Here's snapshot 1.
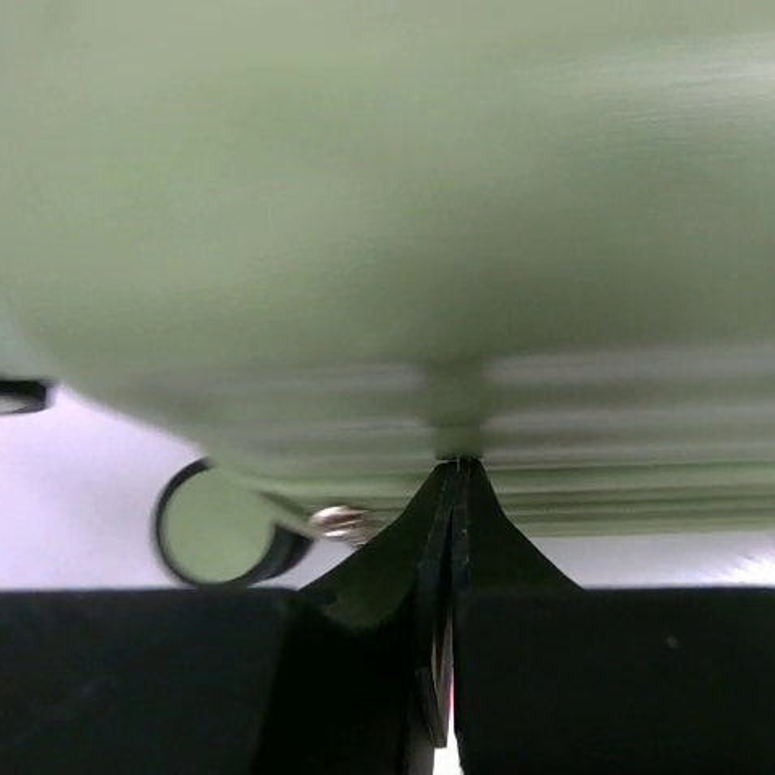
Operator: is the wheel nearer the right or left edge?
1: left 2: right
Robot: 1
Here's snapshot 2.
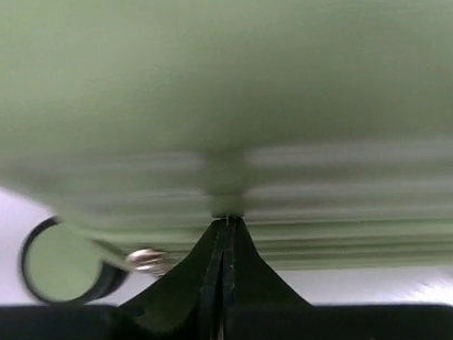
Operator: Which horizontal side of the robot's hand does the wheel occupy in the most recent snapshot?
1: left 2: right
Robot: 1
